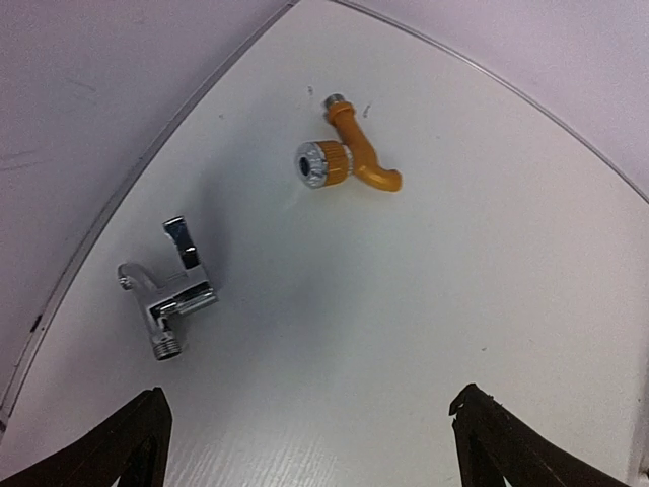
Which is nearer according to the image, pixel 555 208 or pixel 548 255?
pixel 548 255

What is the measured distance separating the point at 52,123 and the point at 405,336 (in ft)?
1.00

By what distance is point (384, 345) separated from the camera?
0.26 metres

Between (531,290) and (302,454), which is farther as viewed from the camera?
(531,290)

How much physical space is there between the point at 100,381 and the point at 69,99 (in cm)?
20.5

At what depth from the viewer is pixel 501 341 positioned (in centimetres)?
27.9

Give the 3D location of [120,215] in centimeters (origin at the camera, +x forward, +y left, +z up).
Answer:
(26.2, 16.7, 1.9)

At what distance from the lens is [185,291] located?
0.769 feet

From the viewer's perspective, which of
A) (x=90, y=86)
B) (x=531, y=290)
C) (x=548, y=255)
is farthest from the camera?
(x=548, y=255)

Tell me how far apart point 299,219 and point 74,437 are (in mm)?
261

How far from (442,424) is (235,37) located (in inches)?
17.45

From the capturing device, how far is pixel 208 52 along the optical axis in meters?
0.31

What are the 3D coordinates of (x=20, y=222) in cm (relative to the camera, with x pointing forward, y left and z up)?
(17.8, 20.4, 1.0)

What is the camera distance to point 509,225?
32.8 cm

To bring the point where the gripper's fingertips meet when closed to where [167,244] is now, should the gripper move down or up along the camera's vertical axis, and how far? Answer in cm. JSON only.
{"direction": "up", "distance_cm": 4.6}

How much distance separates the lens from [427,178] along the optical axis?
0.33 metres

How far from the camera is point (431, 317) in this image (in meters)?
0.28

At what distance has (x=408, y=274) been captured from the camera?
0.943 feet

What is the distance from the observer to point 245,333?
0.25 m

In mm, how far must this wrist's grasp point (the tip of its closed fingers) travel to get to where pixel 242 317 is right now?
168

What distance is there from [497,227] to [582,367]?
0.19 metres

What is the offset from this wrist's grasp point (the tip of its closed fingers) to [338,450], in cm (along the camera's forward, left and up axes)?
(13.2, -1.6, -10.9)

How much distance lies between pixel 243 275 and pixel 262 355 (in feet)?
0.21

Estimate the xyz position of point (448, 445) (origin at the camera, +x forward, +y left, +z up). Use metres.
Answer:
(0.238, -0.111, -0.174)

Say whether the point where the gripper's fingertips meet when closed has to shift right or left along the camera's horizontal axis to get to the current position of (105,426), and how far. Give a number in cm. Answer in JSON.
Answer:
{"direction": "left", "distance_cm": 5.0}

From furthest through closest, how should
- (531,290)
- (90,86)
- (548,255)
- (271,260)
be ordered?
1. (548,255)
2. (531,290)
3. (271,260)
4. (90,86)

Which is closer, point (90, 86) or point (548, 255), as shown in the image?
point (90, 86)
